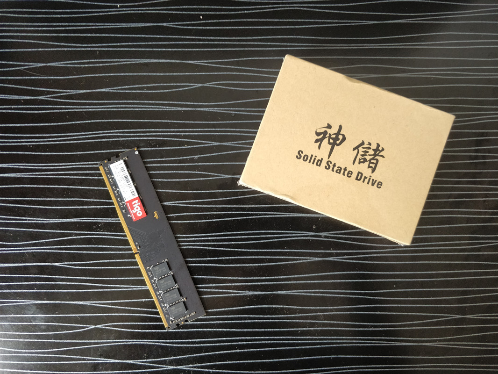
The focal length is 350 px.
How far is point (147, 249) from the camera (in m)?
0.253
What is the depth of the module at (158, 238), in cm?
25.5
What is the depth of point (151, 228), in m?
0.253
